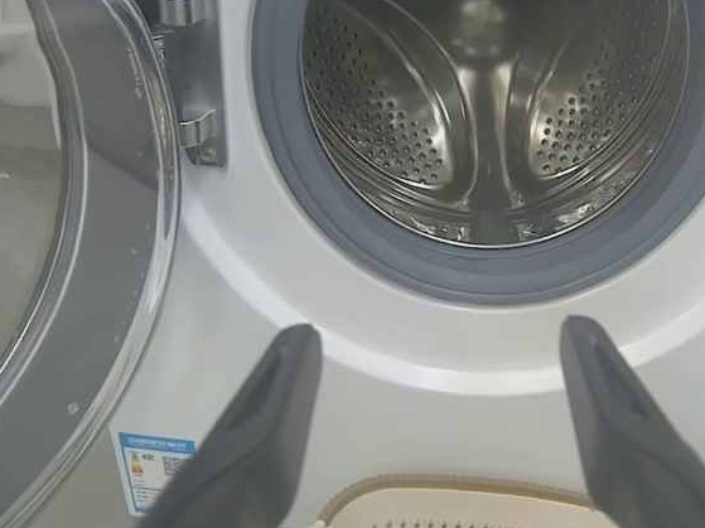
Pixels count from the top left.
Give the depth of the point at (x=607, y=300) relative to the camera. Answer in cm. Approximately 47.9 centimeters.
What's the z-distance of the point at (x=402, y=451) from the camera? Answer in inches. Approximately 21.8 inches.
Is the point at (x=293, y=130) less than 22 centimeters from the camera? No.
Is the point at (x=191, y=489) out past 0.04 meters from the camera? Yes.
